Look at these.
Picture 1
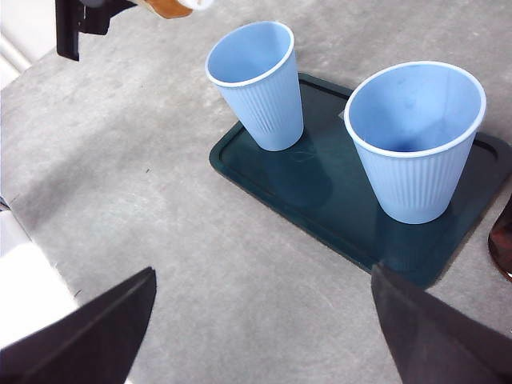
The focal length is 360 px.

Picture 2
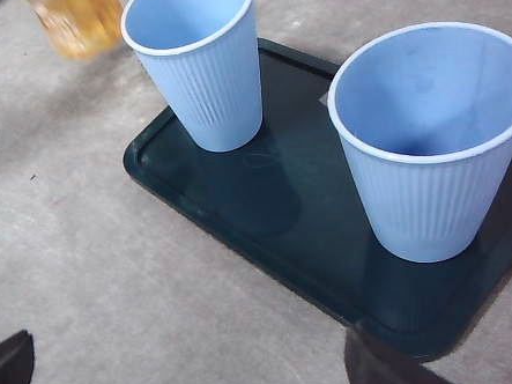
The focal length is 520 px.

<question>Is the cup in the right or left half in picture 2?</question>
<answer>right</answer>
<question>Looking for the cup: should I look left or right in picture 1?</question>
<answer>right</answer>
